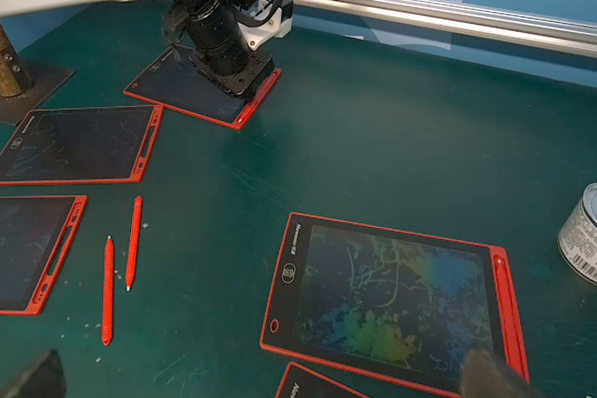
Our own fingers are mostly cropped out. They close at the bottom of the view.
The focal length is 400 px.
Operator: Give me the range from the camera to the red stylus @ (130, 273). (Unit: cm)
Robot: 43.8
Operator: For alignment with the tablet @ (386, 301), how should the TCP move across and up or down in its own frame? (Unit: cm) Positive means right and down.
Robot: 12.9, 21.5
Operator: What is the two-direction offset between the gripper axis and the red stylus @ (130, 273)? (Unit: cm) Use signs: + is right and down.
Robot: -13.7, 22.2
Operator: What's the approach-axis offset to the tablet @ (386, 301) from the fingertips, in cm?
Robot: 23.0
